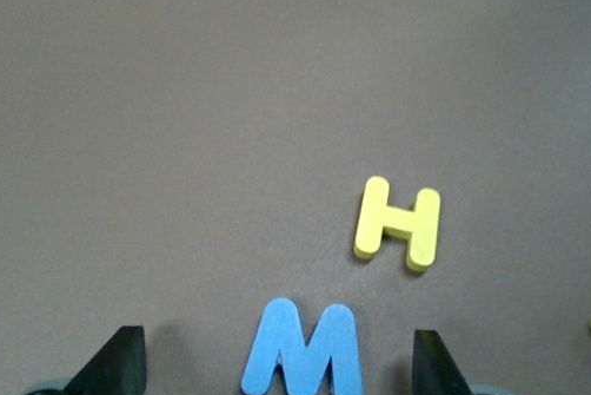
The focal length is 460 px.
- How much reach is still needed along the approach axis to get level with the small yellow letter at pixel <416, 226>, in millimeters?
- Looks like 10 mm.
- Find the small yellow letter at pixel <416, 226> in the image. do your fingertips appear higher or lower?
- The fingertips are lower in the image.
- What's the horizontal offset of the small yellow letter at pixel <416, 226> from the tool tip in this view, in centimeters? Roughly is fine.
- It comes to 5 cm to the right.
